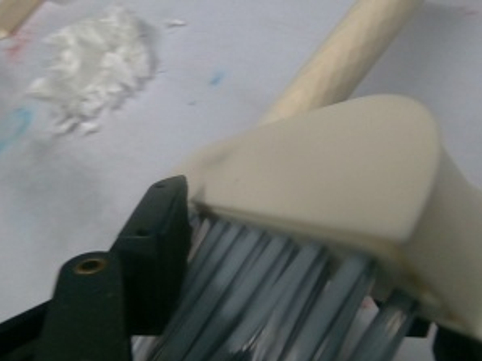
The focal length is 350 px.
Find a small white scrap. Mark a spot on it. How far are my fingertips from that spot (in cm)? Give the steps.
Where the fingertips would meet: at (266, 214), depth ≈ 11.2 cm
Small white scrap: at (99, 68), depth ≈ 28.9 cm
Ahead = object depth - fingertip depth = 28.9 - 11.2 = 17.7 cm
Right of the fingertips ≈ -12.4 cm
Down from the fingertips ≈ -11.0 cm
Total distance = √(ahead² + right² + down²) = √(17.7² + (-12.4)² + (-11.0)²) = 24.2 cm
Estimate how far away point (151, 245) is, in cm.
7.4
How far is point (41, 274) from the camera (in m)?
0.215
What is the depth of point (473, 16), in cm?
17.2
